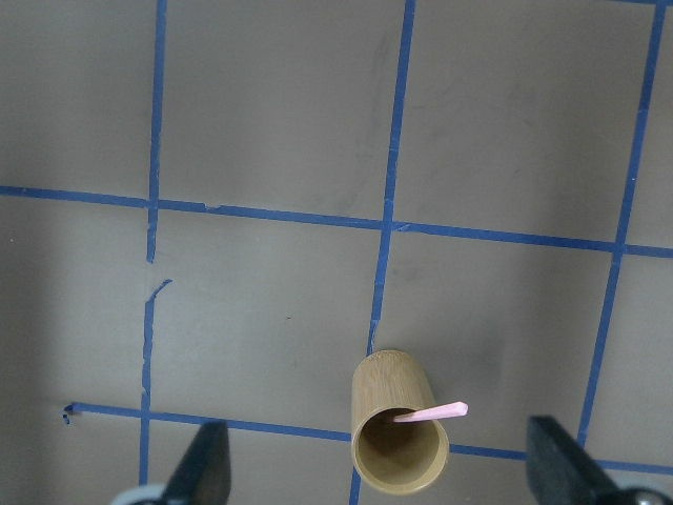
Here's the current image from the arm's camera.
The point at column 598, row 487 appears at a camera distance of 110 millimetres.
The point at column 81, row 380 appears at a camera distance of 547 millimetres.
The point at column 519, row 242 appears at a camera distance of 501 millimetres.
The point at column 493, row 36 appears at a camera distance of 470 millimetres.
